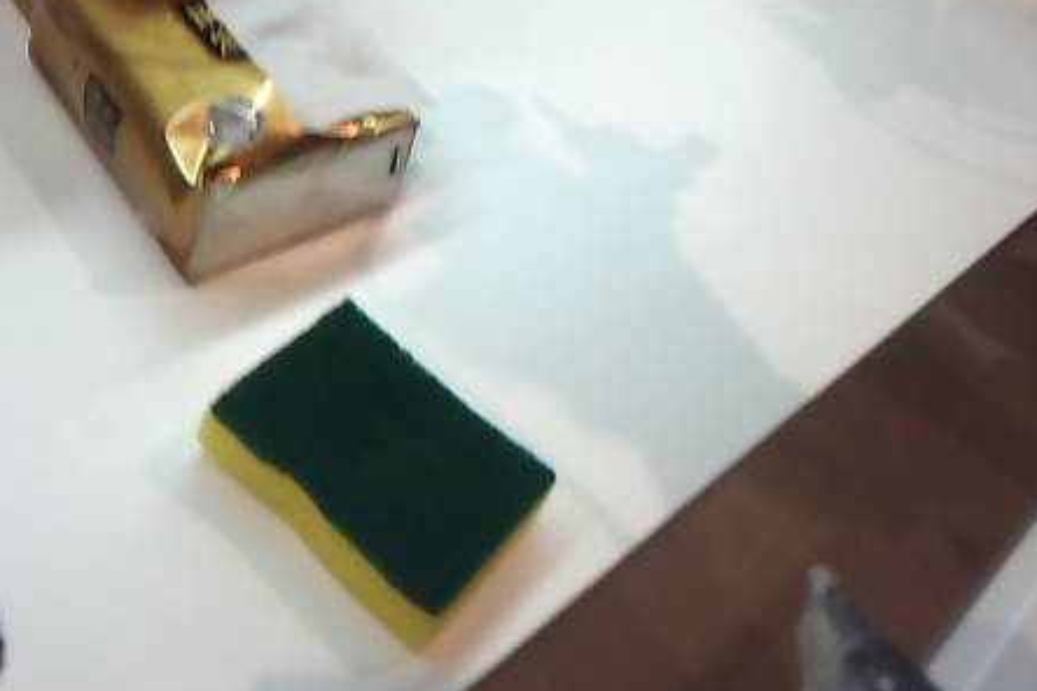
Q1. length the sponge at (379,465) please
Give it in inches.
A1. 4.0 inches

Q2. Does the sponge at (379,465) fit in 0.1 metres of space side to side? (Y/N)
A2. Y

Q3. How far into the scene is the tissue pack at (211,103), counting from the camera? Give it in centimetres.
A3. 39.2 centimetres

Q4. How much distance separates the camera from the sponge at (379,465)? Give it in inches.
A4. 13.8 inches

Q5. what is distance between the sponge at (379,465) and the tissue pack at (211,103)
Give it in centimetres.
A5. 14.6 centimetres

